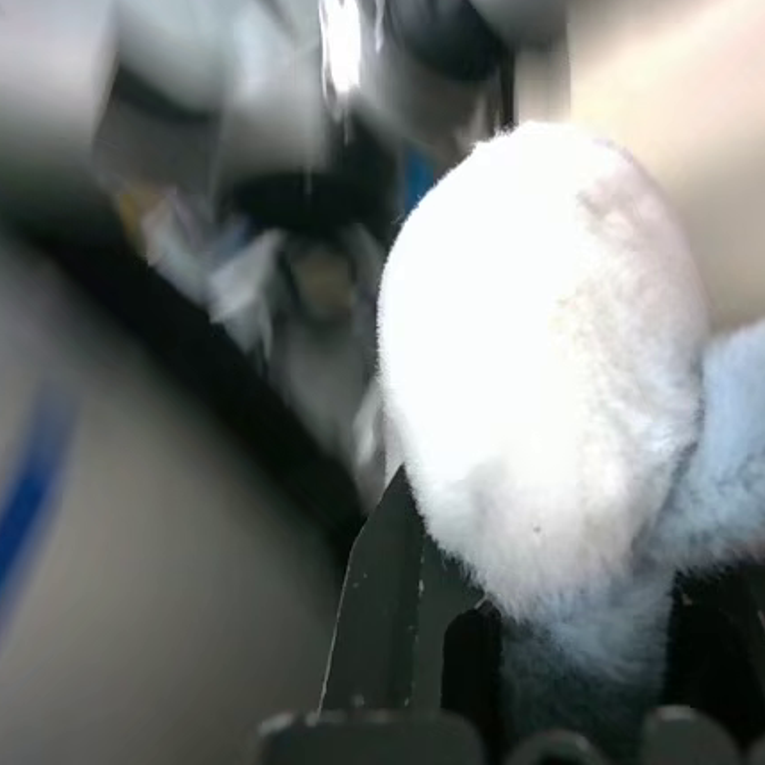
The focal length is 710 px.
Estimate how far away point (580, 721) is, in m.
0.066
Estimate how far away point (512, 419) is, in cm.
6.1
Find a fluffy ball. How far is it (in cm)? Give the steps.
Position in the image: (544, 355)
Edges: (401, 231), (721, 564)
Apparent size = sqrt((721 - 401)^2 + (564 - 231)^2) = 462 px
True size: about 4.4 cm
Distance = focal length * true size / apparent size = 710 * 4.4 / 462 = 6.8 cm
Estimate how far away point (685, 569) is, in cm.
6.2
